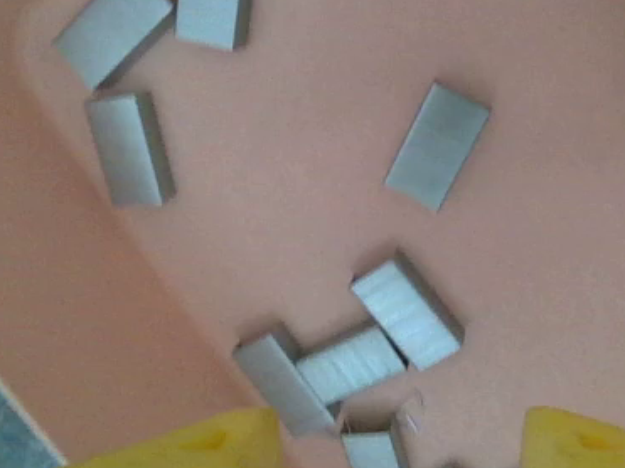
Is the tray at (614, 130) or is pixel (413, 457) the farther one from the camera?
Pixel (413, 457).
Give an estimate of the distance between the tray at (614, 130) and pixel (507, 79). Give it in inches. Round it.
Approx. 1 inch.
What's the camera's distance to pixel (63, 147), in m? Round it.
Approx. 0.14 metres.
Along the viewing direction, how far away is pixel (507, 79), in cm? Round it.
Approx. 12 centimetres.
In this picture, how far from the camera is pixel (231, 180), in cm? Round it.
Approx. 15 centimetres.
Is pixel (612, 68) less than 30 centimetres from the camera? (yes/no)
Yes.
